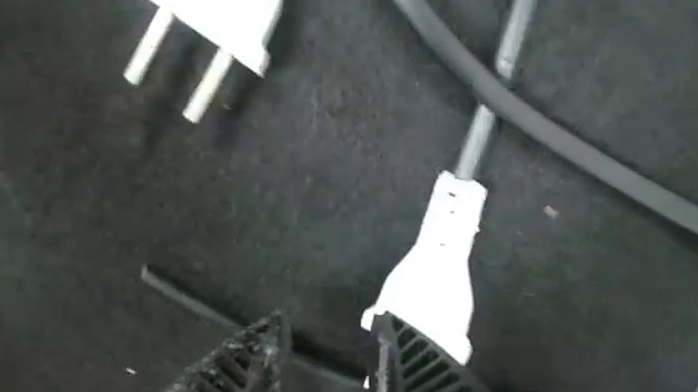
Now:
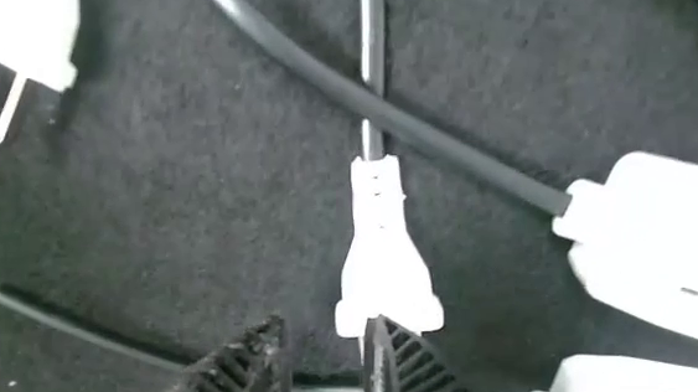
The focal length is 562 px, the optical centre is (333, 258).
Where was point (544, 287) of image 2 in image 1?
[691, 313]
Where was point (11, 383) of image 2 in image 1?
[129, 367]
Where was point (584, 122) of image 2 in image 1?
out of view
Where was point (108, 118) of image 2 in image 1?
[283, 109]
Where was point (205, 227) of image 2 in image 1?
[357, 225]
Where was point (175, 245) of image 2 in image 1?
[324, 240]
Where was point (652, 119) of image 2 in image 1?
out of view
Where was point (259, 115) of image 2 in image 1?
[434, 118]
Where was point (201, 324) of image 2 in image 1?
[334, 322]
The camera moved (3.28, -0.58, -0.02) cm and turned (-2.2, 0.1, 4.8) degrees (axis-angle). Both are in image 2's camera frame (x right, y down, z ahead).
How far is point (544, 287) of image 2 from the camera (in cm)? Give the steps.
In image 1: (691, 313)
Lens distortion: small
Without the rotation = (691, 313) rotated by (2.2, -0.1, -4.8) degrees = (691, 261)
Parallax in x = 691 - 544 = 147 px
Pixels from centre = 691 - 333 = 358 px
Depth = (focal length × move right - pixels from centre × move ahead) / parallax = (562 × 3.28 - 358 × (-0.02)) / 147 = (1843.36 - (-7.16)) / 147 = 1850.52 / 147 = 12.6 cm
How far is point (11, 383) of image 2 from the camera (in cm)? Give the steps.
In image 1: (129, 367)
Lens distortion: small
Without the rotation = (129, 367) rotated by (2.2, -0.1, -4.8) degrees = (138, 361)
Parallax in x = 138 - 11 = 127 px
Pixels from centre = 138 - 333 = -195 px
Depth = (focal length × move right - pixels from centre × move ahead) / parallax = (562 × 3.28 - (-195) × (-0.02)) / 127 = (1843.36 - 3.9) / 127 = 1839.46 / 127 = 14.5 cm
